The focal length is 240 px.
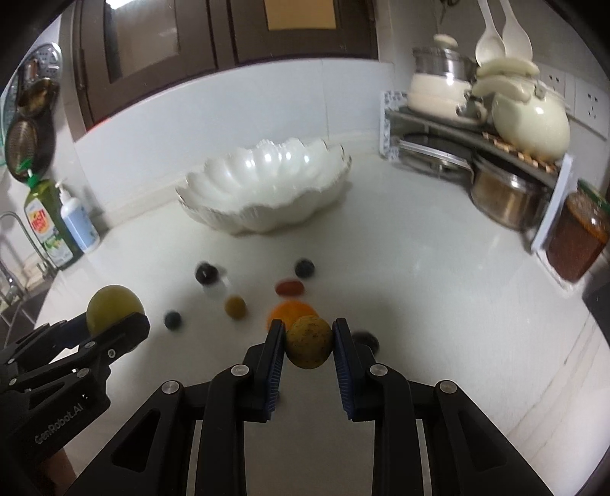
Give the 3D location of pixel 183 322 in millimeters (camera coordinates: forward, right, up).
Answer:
(227, -138, -67)

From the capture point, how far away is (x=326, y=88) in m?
0.411

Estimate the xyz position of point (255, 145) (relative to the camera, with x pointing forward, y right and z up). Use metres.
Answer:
(0.459, -0.117, 0.254)

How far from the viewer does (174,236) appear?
354mm

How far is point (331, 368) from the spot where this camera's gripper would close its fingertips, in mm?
78

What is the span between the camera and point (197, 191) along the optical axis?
1.222 feet

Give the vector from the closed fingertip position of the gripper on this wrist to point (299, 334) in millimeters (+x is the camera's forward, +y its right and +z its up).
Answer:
(-24, -5, 3)

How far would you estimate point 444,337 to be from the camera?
188mm

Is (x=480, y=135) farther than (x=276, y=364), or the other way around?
(x=480, y=135)

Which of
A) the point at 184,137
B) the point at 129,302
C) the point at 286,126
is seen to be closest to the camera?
the point at 129,302

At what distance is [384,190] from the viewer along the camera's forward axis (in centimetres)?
39.3

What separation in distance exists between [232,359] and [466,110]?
1.645 ft

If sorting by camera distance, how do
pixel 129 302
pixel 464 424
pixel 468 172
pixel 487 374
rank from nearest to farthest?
1. pixel 464 424
2. pixel 129 302
3. pixel 487 374
4. pixel 468 172

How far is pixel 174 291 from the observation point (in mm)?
262

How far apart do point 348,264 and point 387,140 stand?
36.5 centimetres

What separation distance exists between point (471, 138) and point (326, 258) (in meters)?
0.304

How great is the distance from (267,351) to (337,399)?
0.109m

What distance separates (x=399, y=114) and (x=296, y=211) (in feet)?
1.064

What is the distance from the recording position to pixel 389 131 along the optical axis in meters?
0.449

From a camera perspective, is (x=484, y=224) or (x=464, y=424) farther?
(x=484, y=224)

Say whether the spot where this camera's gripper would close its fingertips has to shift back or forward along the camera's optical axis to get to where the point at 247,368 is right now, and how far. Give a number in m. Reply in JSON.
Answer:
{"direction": "back", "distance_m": 0.051}

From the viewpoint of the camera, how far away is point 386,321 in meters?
0.211

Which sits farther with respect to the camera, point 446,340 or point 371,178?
point 371,178

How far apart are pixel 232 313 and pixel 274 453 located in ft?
0.449

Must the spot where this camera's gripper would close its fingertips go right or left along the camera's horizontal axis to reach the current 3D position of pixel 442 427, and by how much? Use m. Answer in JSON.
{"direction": "right", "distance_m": 0.038}

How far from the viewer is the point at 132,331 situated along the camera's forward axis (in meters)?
0.108

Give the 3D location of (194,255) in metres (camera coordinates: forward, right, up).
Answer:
(0.310, -0.164, 0.010)
